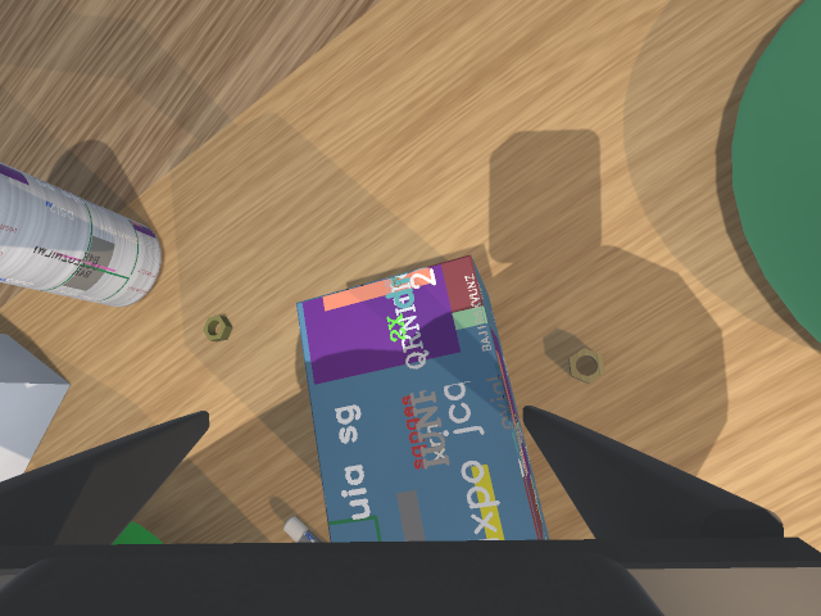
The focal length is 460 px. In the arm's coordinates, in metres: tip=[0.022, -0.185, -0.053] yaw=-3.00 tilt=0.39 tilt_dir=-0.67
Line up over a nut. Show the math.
Nut: at (594, 358)
Going straight down, the gripper lands at: (370, 416)
Error right in the image ≈ 0.079 m
Error up in the image ≈ 0.021 m
Image right, in the arm's axes = (cos(yaw), sin(yaw)) = (cos(-3.00), sin(-3.00)) = (-0.990, -0.141)
Image up, in the arm's axes = (-sin(yaw), cos(yaw)) = (0.141, -0.990)
Move = error right × image right + error up × image up = 0.079 × (-0.990, -0.141) + 0.021 × (0.141, -0.990) = (-0.075, -0.032) m
New position = tip + move = (0.022, -0.185) + (-0.075, -0.032) = (-0.053, -0.217) m
Distance to move = √((-0.075)² + (-0.032)²) = 0.082 m
Lined up to begin with (within 0.02 m)? 0.082 ≥ 0.02, so no
